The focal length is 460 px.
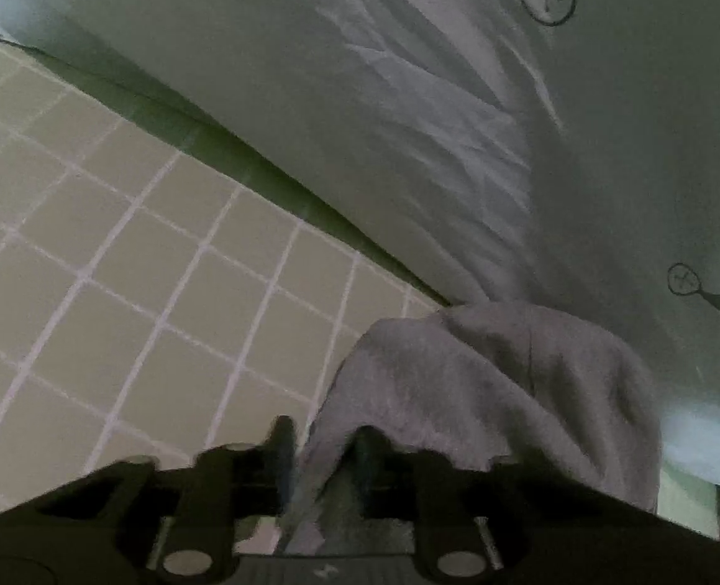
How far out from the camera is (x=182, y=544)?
59 millimetres

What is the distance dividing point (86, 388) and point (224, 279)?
0.082 m

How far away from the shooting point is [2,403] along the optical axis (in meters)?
0.129

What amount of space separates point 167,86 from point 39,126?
0.072m

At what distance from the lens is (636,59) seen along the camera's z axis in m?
0.159

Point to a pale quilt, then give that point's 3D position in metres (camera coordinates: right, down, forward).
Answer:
[325, 52], at (-0.014, -0.107, 0.190)

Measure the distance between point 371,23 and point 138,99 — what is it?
13.9cm

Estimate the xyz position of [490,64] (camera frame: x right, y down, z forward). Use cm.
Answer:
(5.8, -10.0, 18.5)

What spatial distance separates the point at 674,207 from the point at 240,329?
231 mm

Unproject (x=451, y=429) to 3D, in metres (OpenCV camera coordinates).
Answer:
(0.040, 0.058, 0.193)

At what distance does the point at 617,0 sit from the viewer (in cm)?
14.3

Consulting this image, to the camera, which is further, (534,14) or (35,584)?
(534,14)

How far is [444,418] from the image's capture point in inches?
7.65

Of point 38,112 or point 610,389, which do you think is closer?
point 38,112

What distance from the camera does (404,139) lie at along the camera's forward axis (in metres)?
0.220

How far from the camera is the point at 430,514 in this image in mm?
73

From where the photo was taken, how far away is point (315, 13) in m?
0.175

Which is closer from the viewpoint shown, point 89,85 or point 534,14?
point 534,14
